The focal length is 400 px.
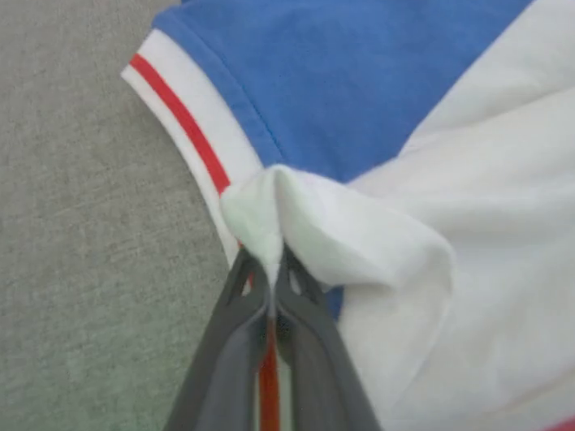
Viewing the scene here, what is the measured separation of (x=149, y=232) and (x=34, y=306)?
0.123 feet

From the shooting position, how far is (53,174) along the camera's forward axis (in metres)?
0.121

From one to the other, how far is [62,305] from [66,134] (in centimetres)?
6.0

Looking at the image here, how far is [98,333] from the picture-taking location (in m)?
0.097

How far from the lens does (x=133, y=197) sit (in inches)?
4.43

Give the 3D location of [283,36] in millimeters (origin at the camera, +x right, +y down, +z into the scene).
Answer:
(-2, -64, 141)

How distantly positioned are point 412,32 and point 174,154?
9.4 cm

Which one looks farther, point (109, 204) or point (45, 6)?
point (45, 6)

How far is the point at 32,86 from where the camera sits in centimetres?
14.3

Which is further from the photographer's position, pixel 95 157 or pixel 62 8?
pixel 62 8

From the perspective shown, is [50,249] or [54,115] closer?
[50,249]

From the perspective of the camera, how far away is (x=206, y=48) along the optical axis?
13.7 centimetres

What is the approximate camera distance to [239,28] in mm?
142

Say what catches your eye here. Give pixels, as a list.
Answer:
- red-striped neck band [193, 126]

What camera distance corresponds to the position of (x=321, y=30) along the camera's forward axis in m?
0.142

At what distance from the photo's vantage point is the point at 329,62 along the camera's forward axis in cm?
13.7

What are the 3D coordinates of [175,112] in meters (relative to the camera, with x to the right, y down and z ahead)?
(-0.036, -0.033, 0.124)

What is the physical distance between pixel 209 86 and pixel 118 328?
0.082 metres
